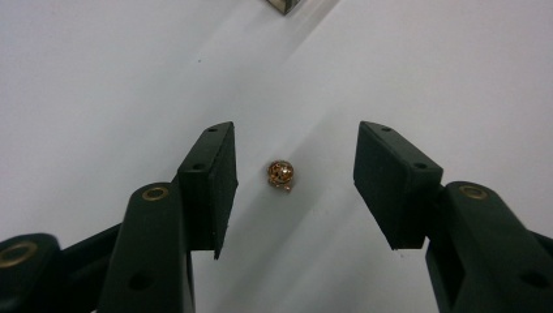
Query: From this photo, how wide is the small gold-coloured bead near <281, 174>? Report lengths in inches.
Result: 0.4 in
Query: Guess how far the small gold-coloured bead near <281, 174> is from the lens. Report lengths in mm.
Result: 127 mm
